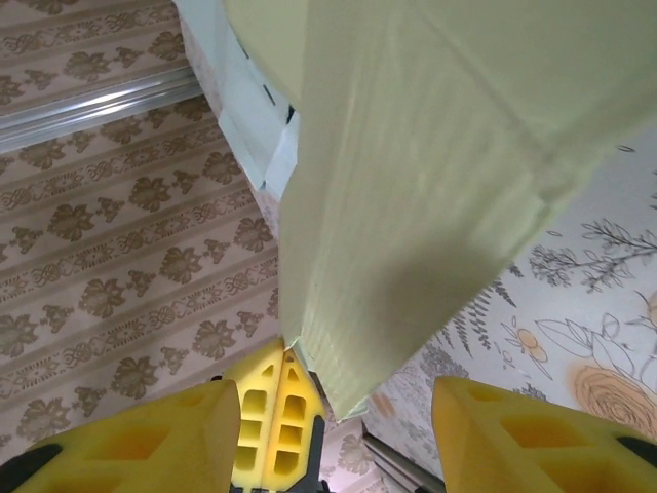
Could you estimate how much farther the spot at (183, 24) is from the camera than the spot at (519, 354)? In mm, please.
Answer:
414 mm
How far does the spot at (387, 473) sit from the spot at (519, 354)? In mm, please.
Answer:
512 mm
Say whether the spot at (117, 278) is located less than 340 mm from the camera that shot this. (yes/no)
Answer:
no
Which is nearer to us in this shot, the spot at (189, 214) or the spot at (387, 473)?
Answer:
the spot at (387, 473)
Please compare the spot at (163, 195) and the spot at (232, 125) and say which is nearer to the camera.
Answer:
the spot at (232, 125)
